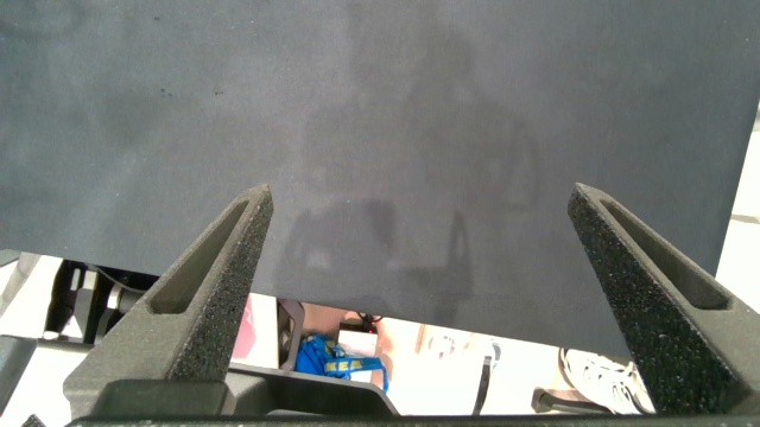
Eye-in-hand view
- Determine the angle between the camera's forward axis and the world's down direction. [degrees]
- approx. 6 deg
